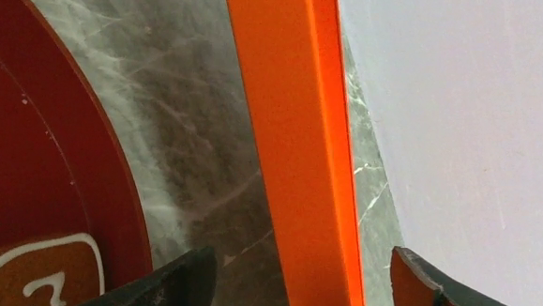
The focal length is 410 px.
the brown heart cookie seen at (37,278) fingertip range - 96 mm
